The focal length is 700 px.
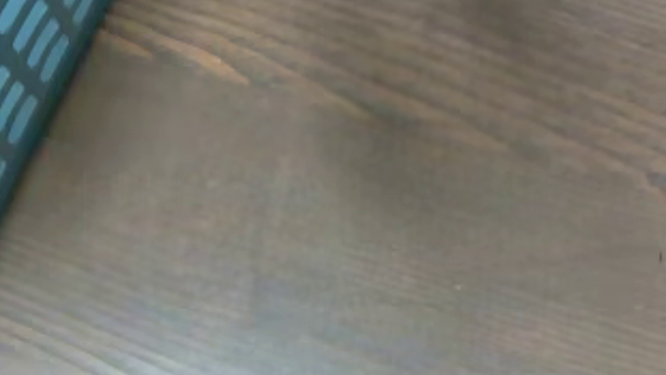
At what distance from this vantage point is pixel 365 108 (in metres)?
0.42

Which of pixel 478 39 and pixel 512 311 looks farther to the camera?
pixel 478 39

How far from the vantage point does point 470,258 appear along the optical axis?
399 millimetres

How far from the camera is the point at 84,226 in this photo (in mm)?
400

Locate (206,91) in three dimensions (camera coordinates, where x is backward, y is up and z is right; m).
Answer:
(-0.417, 0.058, -0.076)

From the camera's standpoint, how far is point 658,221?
40.4 centimetres

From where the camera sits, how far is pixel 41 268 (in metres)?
0.40

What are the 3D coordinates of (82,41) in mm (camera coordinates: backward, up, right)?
(-392, 83, -143)

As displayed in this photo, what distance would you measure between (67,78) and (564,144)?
0.962 ft

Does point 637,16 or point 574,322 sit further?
point 637,16

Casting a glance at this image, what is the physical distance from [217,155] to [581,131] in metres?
0.22

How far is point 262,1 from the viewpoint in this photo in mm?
430

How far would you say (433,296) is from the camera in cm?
39.4

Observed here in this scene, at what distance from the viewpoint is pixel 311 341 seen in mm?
388

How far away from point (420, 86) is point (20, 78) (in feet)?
0.73

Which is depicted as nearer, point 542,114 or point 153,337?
point 153,337

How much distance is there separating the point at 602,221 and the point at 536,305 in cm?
6.3

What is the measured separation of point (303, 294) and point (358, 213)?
56 millimetres

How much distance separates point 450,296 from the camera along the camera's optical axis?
0.39 m

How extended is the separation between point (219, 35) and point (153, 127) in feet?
0.23

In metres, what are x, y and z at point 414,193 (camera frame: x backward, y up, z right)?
(-0.406, -0.003, 0.047)
